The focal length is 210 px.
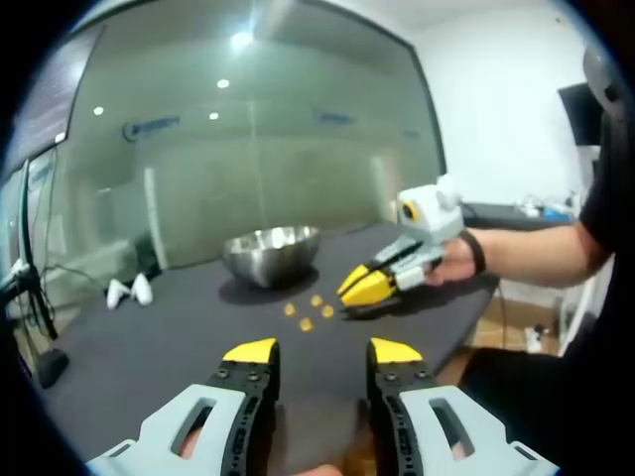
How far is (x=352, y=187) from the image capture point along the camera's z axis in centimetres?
97.8

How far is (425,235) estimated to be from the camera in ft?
0.79

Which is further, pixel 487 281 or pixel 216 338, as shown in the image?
pixel 487 281

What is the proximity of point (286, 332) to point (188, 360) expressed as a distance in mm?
132

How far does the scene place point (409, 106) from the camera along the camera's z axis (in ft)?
3.75

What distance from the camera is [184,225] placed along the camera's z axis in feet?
2.07

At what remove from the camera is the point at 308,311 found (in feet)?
0.93

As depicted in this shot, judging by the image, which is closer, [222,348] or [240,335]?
[222,348]

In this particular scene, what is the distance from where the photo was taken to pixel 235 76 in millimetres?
614

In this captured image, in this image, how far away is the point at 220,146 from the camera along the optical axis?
65.3 centimetres

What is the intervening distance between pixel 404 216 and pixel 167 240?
0.75 metres

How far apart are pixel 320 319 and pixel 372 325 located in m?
0.07

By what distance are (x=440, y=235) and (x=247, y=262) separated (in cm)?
27.4

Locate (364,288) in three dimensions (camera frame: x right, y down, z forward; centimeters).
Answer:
(4.7, 5.4, 23.4)

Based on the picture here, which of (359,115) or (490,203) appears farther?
(490,203)

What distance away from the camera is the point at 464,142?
1.14 meters

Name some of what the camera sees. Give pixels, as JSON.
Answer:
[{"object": "dark table", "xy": [149, 347]}]

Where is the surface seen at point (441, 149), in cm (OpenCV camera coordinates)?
(90.1, -70.1, 131.8)
